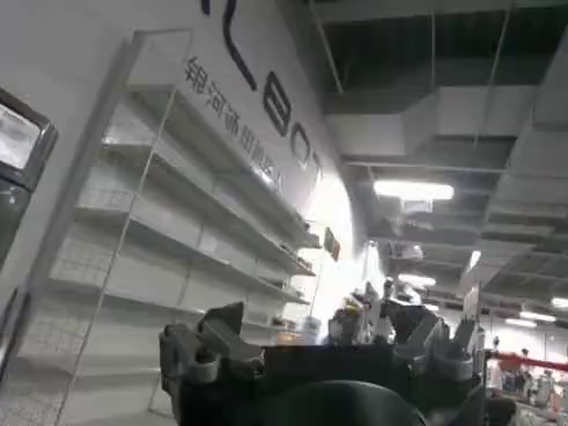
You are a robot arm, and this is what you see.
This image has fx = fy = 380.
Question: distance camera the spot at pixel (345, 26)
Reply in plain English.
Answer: The camera sees the spot at pixel (345, 26) at a depth of 461.3 centimeters.

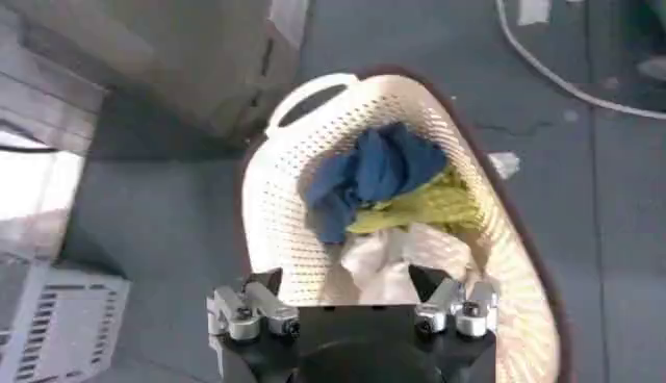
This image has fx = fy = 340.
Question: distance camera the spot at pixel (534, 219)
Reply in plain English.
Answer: The camera sees the spot at pixel (534, 219) at a depth of 47.9 centimeters.

